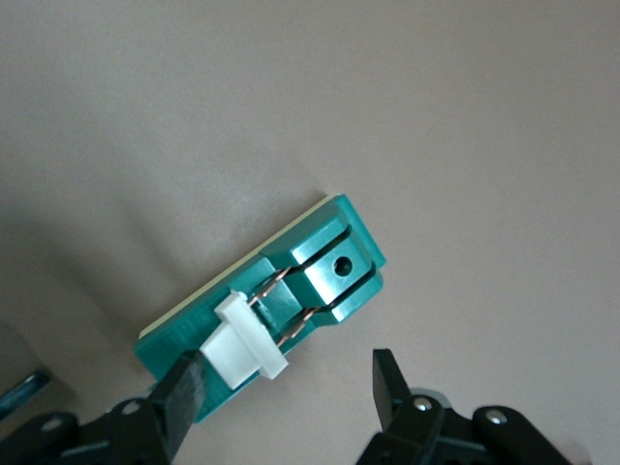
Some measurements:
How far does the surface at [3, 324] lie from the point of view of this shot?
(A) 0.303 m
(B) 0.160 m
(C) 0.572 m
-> B
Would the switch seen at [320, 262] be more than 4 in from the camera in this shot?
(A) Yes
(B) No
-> A
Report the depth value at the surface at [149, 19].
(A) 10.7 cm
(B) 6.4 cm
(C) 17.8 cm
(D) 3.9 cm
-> C
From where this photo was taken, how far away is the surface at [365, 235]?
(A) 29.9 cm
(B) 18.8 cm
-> B
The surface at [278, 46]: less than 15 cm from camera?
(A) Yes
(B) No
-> B
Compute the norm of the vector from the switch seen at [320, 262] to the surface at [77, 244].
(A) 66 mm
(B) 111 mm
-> B
